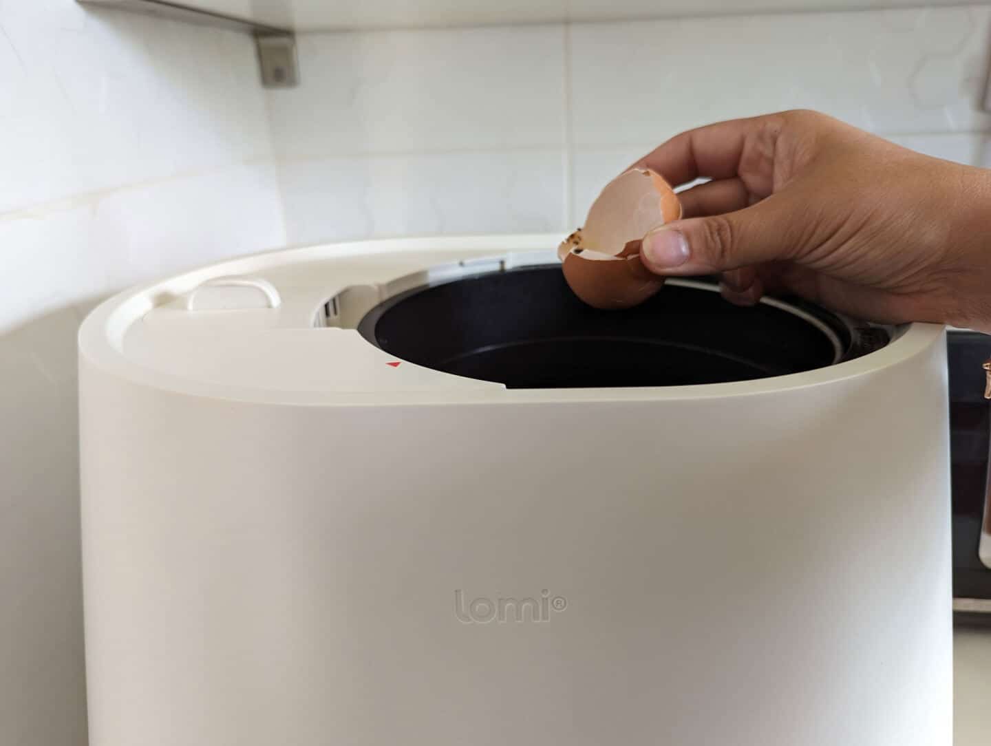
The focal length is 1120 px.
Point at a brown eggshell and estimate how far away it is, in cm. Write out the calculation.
Location: (619, 241)
Endpoints: (589, 304), (652, 171)
Apparent size = sqrt((652 - 589)^2 + (304 - 171)^2) = 147 px
Actual size ≈ 6.3 cm
Distance from the camera = focal length * actual size / apparent size = 1120 * 6.3 / 147 = 48.0 cm
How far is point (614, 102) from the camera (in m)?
0.698
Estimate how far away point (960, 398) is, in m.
0.516
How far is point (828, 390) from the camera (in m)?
0.364
